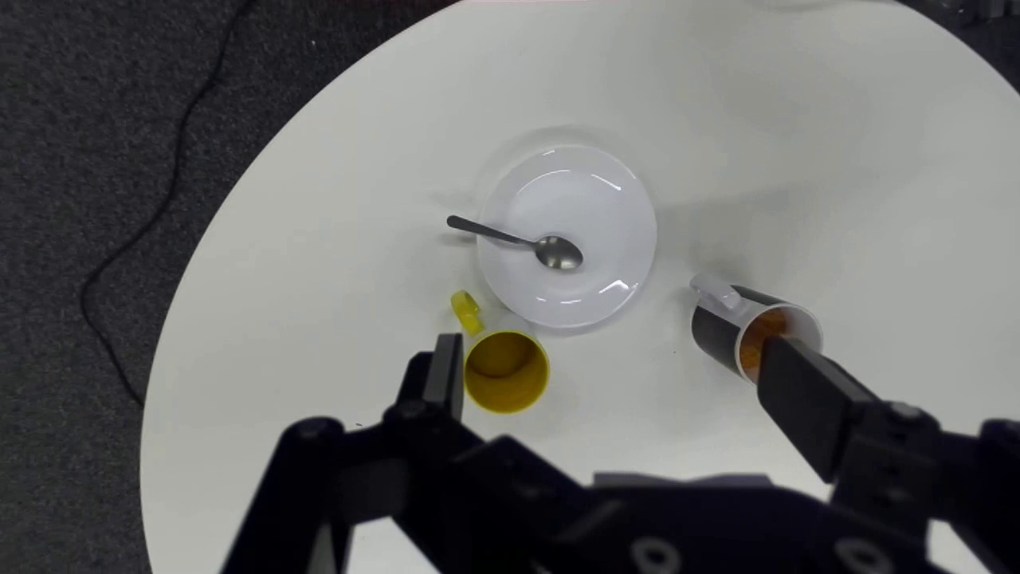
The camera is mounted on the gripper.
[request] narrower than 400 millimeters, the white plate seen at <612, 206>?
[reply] yes
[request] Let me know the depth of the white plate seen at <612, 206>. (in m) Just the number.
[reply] 0.574
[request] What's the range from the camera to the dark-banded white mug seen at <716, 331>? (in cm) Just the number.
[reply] 55.5
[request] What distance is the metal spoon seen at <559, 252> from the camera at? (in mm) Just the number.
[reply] 576
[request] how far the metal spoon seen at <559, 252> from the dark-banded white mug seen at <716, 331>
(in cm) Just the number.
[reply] 17.9
